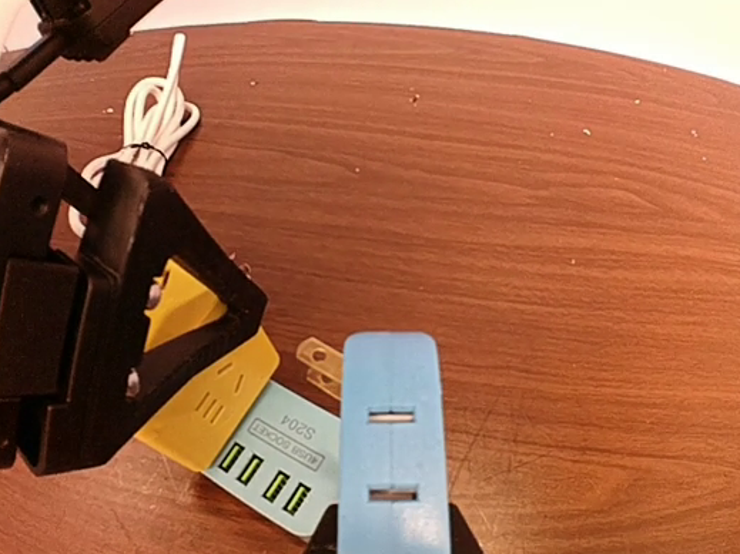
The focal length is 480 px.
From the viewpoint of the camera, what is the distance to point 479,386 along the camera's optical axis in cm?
22.3

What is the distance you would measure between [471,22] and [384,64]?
13.6 cm

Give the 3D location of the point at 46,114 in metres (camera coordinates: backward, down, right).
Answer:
(-0.399, -0.164, -0.332)

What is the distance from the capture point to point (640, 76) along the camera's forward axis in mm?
397

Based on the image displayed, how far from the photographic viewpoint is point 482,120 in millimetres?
346

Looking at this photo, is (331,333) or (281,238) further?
(281,238)

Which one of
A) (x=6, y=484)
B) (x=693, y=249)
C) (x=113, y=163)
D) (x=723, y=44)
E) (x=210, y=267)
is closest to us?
(x=113, y=163)

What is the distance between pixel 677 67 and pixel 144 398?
555mm

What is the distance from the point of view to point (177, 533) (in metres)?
0.183

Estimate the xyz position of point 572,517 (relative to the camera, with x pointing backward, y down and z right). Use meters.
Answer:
(-0.181, 0.106, 0.088)

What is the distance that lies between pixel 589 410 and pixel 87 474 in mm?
247

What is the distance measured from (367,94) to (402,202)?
12.8cm

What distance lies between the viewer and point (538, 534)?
0.585 ft

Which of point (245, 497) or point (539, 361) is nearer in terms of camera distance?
point (245, 497)

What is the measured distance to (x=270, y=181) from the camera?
0.312m

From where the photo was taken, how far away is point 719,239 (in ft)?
0.888

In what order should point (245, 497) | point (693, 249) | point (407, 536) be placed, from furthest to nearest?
point (693, 249) → point (245, 497) → point (407, 536)

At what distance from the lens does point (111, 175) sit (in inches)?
3.47

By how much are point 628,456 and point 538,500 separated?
50 millimetres

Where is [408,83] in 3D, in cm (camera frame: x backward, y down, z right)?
(-38.1, -16.2, 3.2)

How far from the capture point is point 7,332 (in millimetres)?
67

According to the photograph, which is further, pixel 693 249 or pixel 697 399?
pixel 693 249
